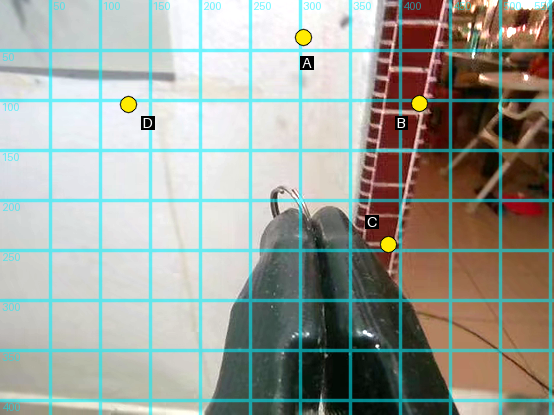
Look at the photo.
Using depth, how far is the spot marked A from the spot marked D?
271 mm
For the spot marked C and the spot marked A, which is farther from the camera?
the spot marked C
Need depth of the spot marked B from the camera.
442 mm
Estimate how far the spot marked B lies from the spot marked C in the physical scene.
210 mm
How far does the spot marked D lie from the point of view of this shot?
516 mm
